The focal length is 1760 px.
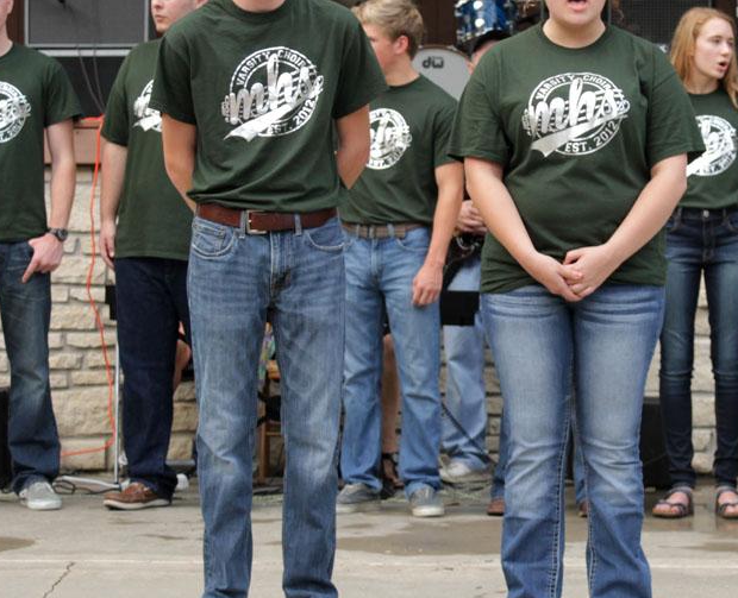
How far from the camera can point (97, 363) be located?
297 inches

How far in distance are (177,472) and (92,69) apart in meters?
2.78

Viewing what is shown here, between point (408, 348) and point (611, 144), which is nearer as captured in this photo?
point (611, 144)

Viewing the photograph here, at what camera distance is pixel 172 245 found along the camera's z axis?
249 inches

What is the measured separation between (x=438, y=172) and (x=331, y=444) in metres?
2.32

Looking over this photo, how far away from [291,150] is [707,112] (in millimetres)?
2541

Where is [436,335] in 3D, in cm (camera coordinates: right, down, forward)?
(25, 14, 651)

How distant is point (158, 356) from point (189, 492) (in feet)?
2.68

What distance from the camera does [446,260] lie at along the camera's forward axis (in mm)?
6820

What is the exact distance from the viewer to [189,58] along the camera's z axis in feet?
13.6

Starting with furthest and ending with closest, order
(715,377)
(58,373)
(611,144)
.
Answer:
(58,373), (715,377), (611,144)

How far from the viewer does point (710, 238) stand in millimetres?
6157

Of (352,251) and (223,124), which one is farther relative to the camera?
(352,251)

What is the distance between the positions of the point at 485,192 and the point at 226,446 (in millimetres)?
854

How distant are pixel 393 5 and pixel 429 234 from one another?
85 cm

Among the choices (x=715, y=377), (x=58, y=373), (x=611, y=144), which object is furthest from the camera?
(x=58, y=373)

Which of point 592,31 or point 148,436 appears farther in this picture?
point 148,436

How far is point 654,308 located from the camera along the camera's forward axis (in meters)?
4.15

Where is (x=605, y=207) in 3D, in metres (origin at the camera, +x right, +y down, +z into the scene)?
(0.55, -0.21, 4.08)

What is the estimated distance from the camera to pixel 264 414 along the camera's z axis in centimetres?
722

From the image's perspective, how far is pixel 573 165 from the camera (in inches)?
161

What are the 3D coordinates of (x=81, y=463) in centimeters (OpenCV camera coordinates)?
(-123, 70, 759)

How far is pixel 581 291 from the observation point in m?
4.03
